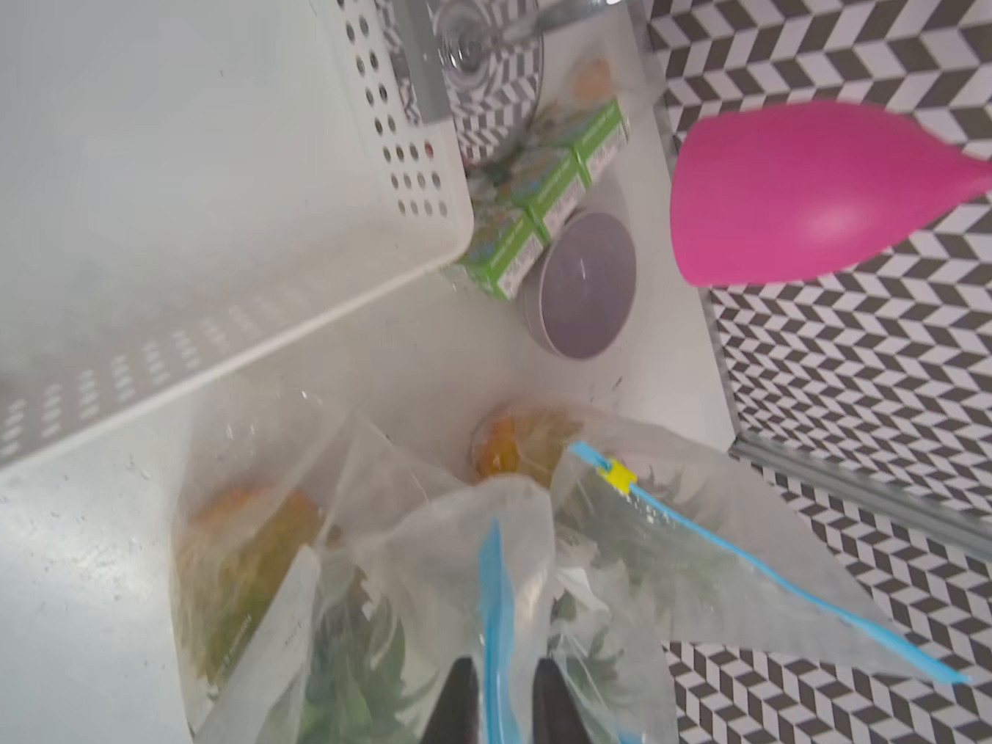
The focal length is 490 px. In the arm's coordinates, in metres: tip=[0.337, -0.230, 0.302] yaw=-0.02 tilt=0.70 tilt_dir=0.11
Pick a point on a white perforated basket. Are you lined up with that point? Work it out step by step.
White perforated basket: at (85, 166)
Spot straight below the gripper: (207, 378)
Gap right in the picture ~ -0.019 m
Gap up in the picture ~ 0.087 m
Picture right, in the arm's axes = (cos(yaw), sin(yaw)) = (cos(-0.02), sin(-0.02)) = (1.000, -0.020)
Picture up, in the arm's axes = (-sin(yaw), cos(yaw)) = (0.020, 1.000)
Move = gap right * picture right + gap up * picture up = -0.019 * (1.000, -0.020) + 0.087 * (0.020, 1.000) = (-0.017, 0.087) m
Goal = tip + move = (0.337, -0.230) + (-0.017, 0.087) = (0.320, -0.143) m
Distance to move = sqrt((-0.017)**2 + 0.087**2) = 0.089 m
Lined up (within 0.02 m)? 0.089 >= 0.02, so no
